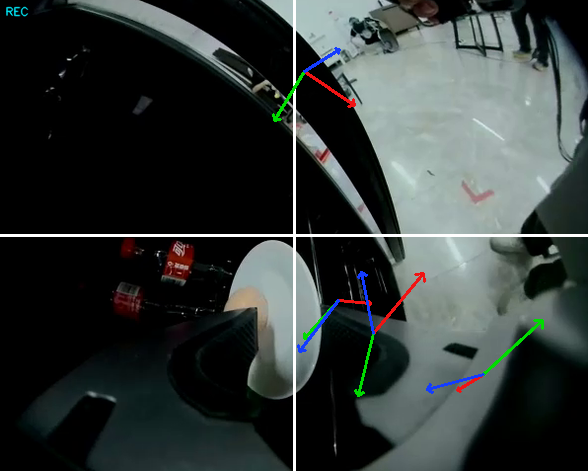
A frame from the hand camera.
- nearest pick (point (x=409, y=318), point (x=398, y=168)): Point (x=409, y=318).
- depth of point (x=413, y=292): 53 centimetres.
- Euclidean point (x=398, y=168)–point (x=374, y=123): 64 centimetres.
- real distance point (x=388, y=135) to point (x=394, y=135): 6 centimetres.
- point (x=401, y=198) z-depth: 72 centimetres.
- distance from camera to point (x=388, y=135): 92 centimetres.
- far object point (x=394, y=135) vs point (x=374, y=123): Point (x=374, y=123).
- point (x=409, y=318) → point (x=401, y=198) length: 61 centimetres.
